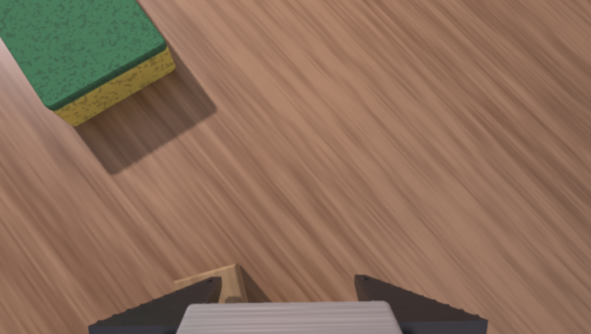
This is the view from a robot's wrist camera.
<question>Need depth of the spot at pixel (575, 28) from the camera. Use a full sentence.</question>
<answer>In this image, the depth of the spot at pixel (575, 28) is roughly 27.7 centimeters.</answer>
<question>How far from the camera would you say the sponge seen at (76, 42) is? Use a full sentence.</question>
<answer>The sponge seen at (76, 42) has a depth from the camera of 19.9 centimeters.</answer>
<question>So which is further, the spot at pixel (495, 27) or the spot at pixel (111, 129)? Use a full sentence.</question>
<answer>In terms of distance to the camera, between the spot at pixel (495, 27) and the spot at pixel (111, 129) the larger belongs to the spot at pixel (495, 27).</answer>
<question>Looking at this photo, what's the depth of the spot at pixel (557, 290)? Use a full sentence.</question>
<answer>From the lens, the spot at pixel (557, 290) is about 22.4 centimeters away.</answer>
<question>Quick one: depth of the spot at pixel (75, 106)? Use a full sentence.</question>
<answer>The distance from the camera to the spot at pixel (75, 106) is 20.0 centimeters.</answer>
<question>how far is the spot at pixel (495, 27) from the sponge seen at (76, 42) in real life
Use a full sentence.</question>
<answer>distance from the sponge seen at (76, 42) to the spot at pixel (495, 27) is roughly 28.2 centimeters</answer>
<question>Estimate the camera's range to the spot at pixel (246, 106). Use a full sentence.</question>
<answer>The estimated depth of the spot at pixel (246, 106) from the camera is 23.3 centimeters.</answer>
<question>9.1 centimeters — is the spot at pixel (141, 134) closer than that to the camera?</question>
<answer>Nope.</answer>
